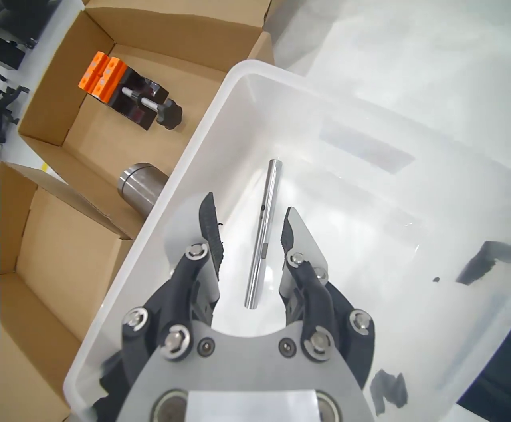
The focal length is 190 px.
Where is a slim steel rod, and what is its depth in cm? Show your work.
Location: (262, 235)
Edge pixels: (250, 309), (277, 160)
Size in the image = √((277 - 250)² + (309 - 160)²) = 151 px
Real size ≈ 15.7 cm
Distance from the camera = focal length × real size / size in the image = 190 × 15.7 / 151 = 19.8 cm
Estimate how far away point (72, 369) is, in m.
0.144
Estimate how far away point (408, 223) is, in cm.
17.1
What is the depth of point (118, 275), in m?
0.140
